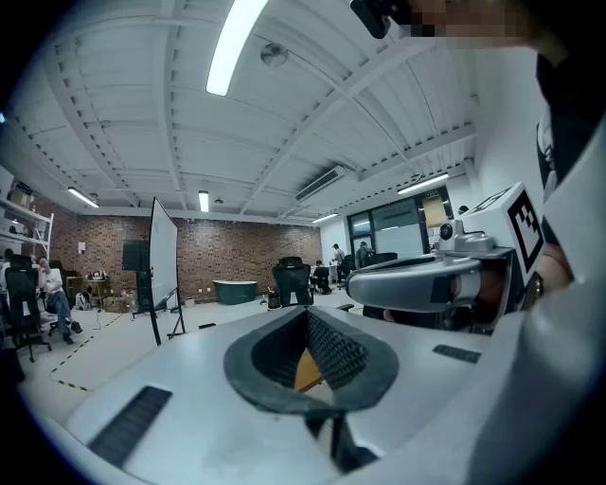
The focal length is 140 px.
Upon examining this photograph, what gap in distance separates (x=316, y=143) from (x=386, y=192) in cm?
327.0

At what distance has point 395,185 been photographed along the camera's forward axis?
12.080 feet

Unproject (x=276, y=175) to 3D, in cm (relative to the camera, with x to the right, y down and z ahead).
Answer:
(-61.7, -138.3, 291.9)

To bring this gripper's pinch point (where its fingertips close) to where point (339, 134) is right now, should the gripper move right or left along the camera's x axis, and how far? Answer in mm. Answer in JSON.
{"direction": "right", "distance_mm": 529}

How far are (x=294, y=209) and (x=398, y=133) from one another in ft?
12.280

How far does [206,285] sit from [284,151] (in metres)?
4.008

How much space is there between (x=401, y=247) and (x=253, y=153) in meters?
4.818

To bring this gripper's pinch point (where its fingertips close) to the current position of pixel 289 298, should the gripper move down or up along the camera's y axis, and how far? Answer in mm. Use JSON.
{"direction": "down", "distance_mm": 749}

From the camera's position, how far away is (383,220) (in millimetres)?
4608

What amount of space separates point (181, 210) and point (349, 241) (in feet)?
19.123

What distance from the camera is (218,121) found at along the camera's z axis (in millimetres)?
1369

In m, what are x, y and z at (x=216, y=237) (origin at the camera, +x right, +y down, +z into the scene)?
(-2.683, -0.066, 3.963)

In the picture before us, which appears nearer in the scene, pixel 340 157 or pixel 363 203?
pixel 340 157

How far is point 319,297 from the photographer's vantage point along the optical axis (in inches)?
155.96

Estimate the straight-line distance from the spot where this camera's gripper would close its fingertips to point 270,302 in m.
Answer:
0.815

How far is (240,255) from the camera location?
14.228 ft

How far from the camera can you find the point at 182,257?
3.283 metres

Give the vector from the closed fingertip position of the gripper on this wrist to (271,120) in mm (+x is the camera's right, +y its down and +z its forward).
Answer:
(-443, -1612, 1427)

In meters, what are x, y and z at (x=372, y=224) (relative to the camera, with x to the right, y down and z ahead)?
(2.479, -0.529, 4.918)

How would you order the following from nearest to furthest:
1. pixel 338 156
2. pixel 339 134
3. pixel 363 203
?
pixel 339 134, pixel 338 156, pixel 363 203

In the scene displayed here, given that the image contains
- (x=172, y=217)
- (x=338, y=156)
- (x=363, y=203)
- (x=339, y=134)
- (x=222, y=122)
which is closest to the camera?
(x=222, y=122)

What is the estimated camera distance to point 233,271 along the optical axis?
161.55 inches

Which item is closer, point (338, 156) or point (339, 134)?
point (339, 134)

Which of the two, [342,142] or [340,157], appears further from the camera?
[340,157]

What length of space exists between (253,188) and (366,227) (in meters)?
4.070

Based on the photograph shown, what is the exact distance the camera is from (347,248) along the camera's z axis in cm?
537.6

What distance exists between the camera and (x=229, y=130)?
5.118 feet
